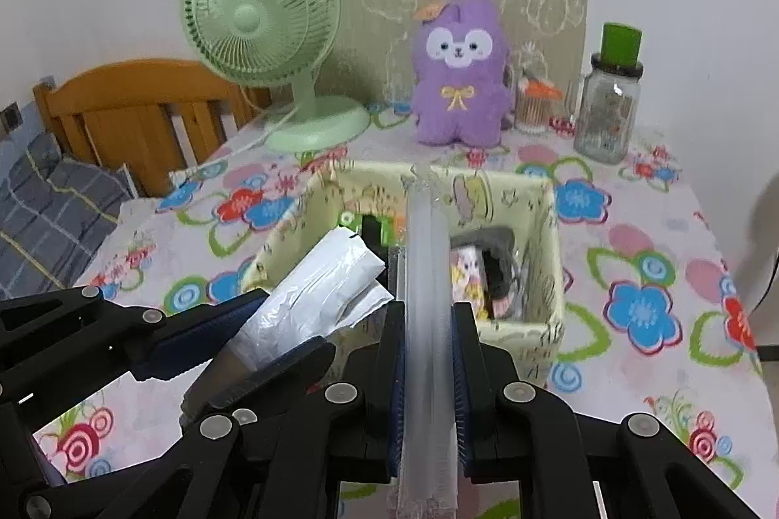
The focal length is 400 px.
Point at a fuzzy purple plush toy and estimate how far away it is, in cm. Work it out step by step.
Location: (461, 74)
Edge pixels: (414, 72), (505, 72)
Size in pixels = 505 − 414 = 91 px
Actual size ≈ 12.6 cm
Depth = focal length × actual size ÷ size in pixels = 400 × 12.6 ÷ 91 = 55.4 cm
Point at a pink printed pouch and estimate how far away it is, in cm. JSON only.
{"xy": [469, 273], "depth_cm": 26.9}
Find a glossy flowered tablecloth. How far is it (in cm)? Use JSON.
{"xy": [646, 309], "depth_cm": 32.0}
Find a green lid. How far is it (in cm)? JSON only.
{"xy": [621, 45], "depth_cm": 42.4}
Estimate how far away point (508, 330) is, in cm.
20.2
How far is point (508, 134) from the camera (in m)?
0.58
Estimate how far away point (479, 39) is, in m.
0.51
